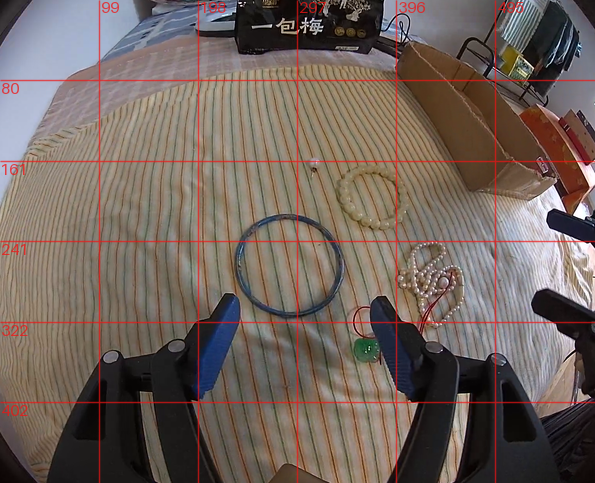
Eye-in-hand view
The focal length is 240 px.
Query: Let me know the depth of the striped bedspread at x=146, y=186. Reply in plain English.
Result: The estimated depth of the striped bedspread at x=146, y=186 from the camera is 16 centimetres.
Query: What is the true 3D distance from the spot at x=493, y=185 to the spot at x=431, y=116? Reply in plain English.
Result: Measured point to point, the spot at x=493, y=185 and the spot at x=431, y=116 are 12 centimetres apart.
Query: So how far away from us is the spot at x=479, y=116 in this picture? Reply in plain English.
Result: Seen from the camera, the spot at x=479, y=116 lies at a depth of 27 centimetres.
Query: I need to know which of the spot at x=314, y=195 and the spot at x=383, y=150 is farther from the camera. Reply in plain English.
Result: Seen from the camera, of the spot at x=314, y=195 and the spot at x=383, y=150 the further one is the spot at x=383, y=150.
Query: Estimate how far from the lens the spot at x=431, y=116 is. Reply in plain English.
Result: Looking through the camera, the spot at x=431, y=116 is about 23 centimetres away.
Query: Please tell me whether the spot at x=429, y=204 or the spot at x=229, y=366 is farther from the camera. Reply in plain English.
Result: Ranking the spot at x=429, y=204 and the spot at x=229, y=366 by depth, the farther comes out as the spot at x=429, y=204.
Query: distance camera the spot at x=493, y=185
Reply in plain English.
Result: In this image, the depth of the spot at x=493, y=185 is roughly 18 centimetres.
